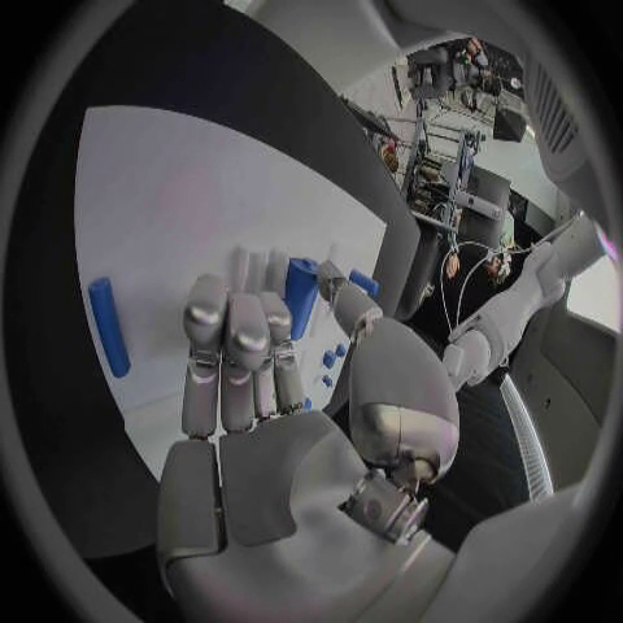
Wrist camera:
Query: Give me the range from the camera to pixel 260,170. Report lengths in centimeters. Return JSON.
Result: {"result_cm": 11.0}
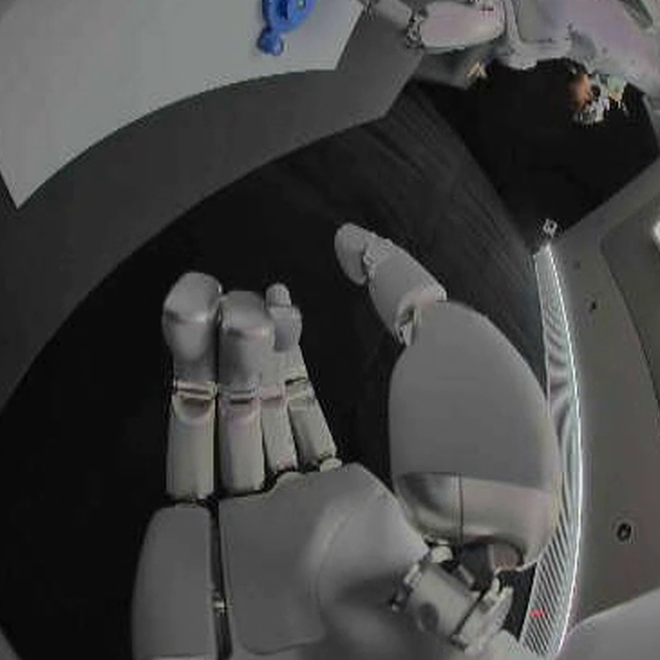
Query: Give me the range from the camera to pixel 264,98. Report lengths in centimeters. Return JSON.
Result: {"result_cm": 23.3}
